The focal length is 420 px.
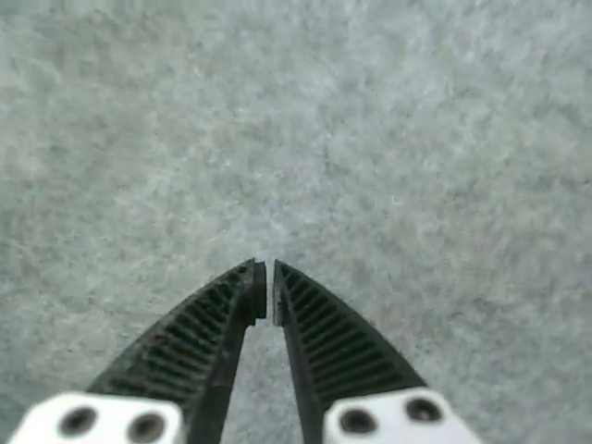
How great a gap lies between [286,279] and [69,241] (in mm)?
69

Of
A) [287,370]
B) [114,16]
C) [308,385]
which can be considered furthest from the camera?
[287,370]

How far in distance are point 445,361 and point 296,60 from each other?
10.6 centimetres

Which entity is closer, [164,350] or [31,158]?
[164,350]

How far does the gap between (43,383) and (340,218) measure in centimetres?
11.5

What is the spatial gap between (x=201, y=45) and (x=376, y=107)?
0.052m

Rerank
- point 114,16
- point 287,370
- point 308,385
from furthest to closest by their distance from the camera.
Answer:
point 287,370
point 114,16
point 308,385

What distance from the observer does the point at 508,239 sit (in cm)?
13.0

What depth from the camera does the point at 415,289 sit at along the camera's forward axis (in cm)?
13.4

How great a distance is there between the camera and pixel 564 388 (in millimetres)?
142

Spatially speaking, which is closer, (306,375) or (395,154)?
(306,375)

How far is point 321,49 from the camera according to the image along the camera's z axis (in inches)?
4.57

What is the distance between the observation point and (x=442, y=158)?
12.4cm

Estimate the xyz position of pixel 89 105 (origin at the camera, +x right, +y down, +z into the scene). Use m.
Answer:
(-0.057, -0.031, 0.120)

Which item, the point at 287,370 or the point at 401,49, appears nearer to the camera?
the point at 401,49

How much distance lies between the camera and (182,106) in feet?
0.394

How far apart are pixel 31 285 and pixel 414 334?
124 millimetres

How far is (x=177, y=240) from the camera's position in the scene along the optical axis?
0.425 ft

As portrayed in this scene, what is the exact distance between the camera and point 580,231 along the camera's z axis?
129 millimetres

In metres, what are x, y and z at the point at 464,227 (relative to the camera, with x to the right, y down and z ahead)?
(0.053, 0.003, 0.129)

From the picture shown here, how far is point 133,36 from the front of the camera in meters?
0.115

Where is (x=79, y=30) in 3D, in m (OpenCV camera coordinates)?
(-0.058, -0.051, 0.115)

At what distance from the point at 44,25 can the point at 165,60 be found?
3.4 cm
